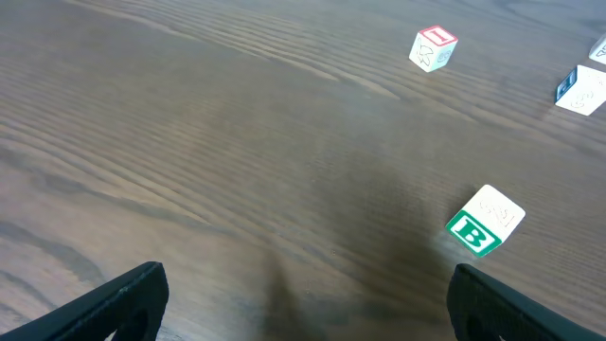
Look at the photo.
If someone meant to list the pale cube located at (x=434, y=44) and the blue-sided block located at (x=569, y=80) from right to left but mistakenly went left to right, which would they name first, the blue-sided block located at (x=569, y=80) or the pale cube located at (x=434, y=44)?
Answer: the pale cube
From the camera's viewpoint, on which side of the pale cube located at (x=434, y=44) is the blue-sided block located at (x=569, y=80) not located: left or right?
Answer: left
